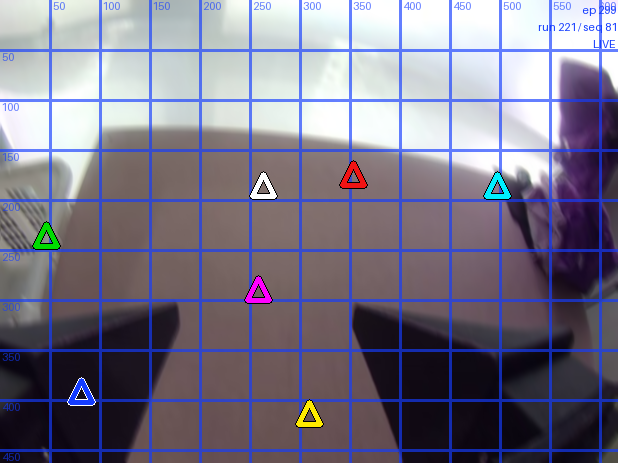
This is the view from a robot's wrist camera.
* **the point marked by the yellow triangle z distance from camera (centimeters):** 28.2
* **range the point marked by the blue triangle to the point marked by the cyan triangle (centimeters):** 84.3
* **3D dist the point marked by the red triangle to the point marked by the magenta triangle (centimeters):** 26.3
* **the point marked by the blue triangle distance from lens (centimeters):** 4.3
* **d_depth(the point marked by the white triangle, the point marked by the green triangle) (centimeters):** 17.4
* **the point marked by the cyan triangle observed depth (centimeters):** 66.2
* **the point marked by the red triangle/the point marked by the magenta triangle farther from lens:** point marked by the red triangle
